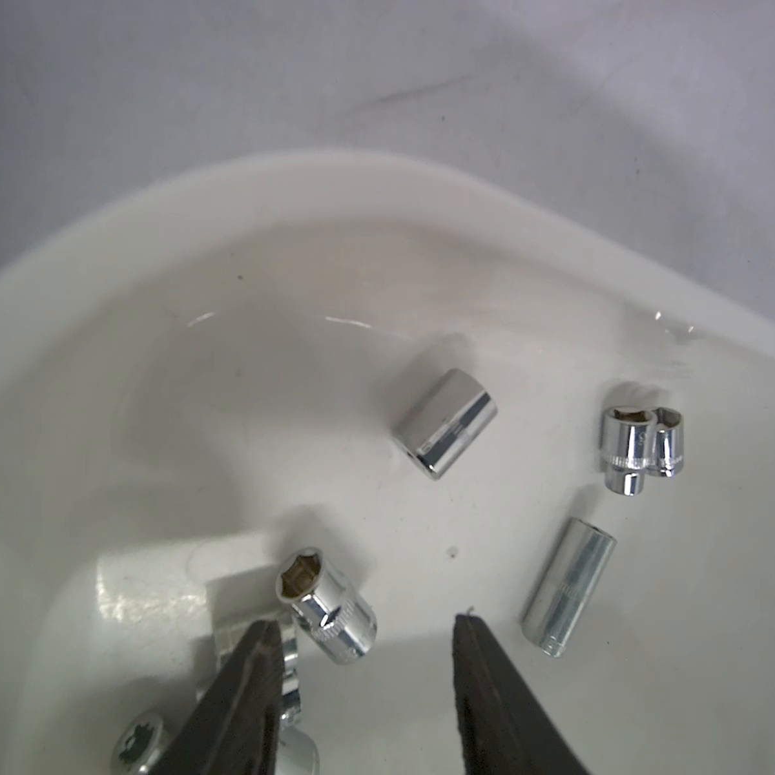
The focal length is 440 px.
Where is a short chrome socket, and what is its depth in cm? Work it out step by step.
Location: (315, 590)
Edge pixels: (300, 627), (352, 586)
Size in pixels = √((352 - 300)² + (627 - 586)²) = 66 px
Actual size ≈ 1.7 cm
Depth = focal length · actual size / size in pixels = 440 · 1.7 / 66 = 11.3 cm
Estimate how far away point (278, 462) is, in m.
0.109
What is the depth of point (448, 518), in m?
0.139
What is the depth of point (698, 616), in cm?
17.7
